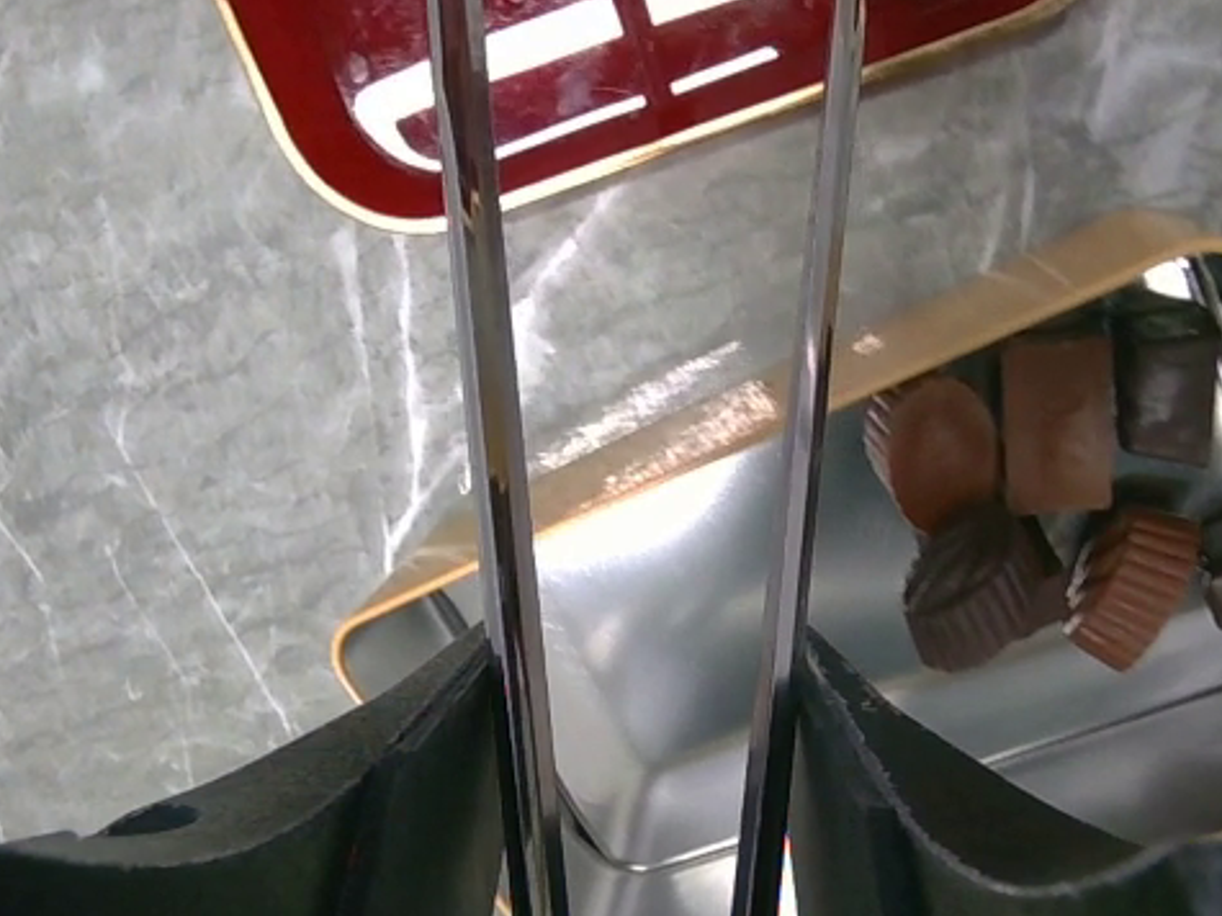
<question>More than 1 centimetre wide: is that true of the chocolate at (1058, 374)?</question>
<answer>Yes</answer>
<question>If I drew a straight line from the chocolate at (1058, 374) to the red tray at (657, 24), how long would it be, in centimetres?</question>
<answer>10.5 centimetres</answer>
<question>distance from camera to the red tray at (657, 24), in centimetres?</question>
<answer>19.7 centimetres</answer>
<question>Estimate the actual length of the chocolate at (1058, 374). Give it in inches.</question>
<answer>1.4 inches</answer>
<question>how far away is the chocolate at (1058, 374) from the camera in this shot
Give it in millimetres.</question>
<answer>197 millimetres</answer>
